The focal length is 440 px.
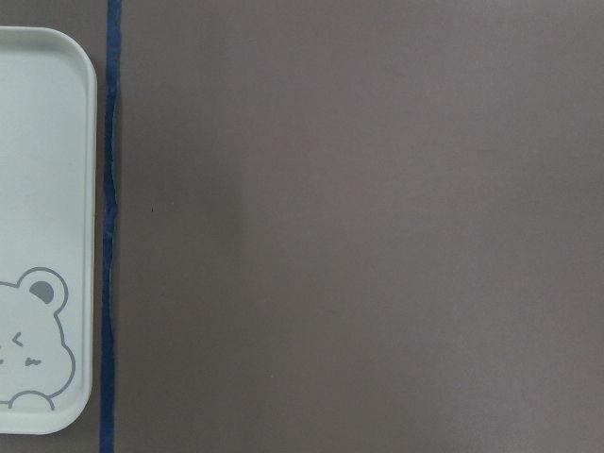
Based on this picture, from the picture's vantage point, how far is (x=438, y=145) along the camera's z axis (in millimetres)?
306

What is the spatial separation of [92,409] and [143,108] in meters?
0.213

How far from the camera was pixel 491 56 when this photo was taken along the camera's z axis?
0.304 meters

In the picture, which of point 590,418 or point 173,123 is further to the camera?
point 590,418

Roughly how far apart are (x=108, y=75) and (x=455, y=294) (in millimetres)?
284

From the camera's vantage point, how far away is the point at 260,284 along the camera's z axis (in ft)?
1.011

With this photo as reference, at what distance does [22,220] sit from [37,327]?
74 mm

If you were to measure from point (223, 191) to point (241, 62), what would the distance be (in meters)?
0.088

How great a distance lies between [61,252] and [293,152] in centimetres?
17.3

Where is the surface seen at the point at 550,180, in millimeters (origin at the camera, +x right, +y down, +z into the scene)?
(176, -34, 311)

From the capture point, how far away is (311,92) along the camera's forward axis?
301mm

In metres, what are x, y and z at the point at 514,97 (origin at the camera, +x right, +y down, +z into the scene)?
(0.148, -0.092, 0.306)

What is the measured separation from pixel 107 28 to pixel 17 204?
0.436ft

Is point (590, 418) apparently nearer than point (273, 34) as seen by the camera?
No

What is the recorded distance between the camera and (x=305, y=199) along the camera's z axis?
305mm

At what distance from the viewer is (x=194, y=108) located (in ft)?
0.980

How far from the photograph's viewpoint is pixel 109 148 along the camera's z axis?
29.8 cm

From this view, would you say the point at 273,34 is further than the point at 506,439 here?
No

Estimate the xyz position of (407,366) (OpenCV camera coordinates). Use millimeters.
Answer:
(75, 99, 315)

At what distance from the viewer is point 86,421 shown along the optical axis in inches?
12.12

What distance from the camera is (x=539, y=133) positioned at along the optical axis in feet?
1.012
